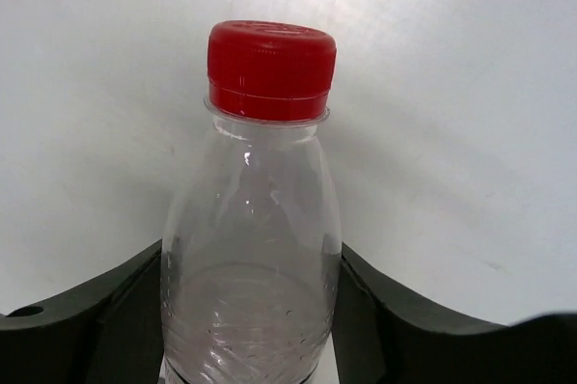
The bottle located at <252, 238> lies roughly 4 centimetres from the fingertips.
